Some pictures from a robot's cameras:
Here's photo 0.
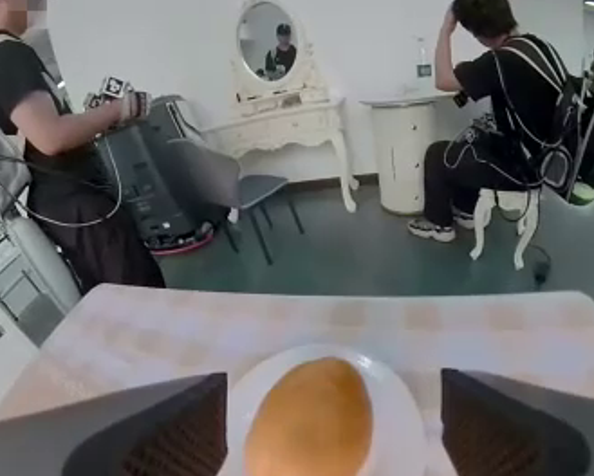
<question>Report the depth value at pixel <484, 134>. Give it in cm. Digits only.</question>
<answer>97.8</answer>
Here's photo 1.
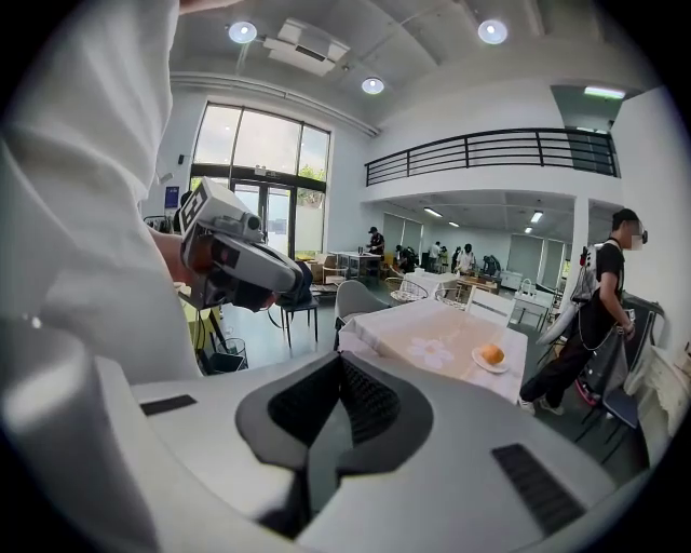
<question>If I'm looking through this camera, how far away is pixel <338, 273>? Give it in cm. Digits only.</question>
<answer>418.3</answer>
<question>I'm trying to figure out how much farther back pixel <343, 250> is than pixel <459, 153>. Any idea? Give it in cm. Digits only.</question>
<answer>253.0</answer>
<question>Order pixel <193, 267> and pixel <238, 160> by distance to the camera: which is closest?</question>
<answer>pixel <193, 267></answer>
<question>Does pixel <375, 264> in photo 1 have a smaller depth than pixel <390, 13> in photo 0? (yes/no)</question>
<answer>No</answer>
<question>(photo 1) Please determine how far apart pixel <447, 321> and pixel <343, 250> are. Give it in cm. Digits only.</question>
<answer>460.5</answer>
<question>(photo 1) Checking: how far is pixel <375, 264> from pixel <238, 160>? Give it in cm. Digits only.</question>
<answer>450.0</answer>
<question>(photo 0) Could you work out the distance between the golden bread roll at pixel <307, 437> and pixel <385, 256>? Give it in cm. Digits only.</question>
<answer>141.6</answer>
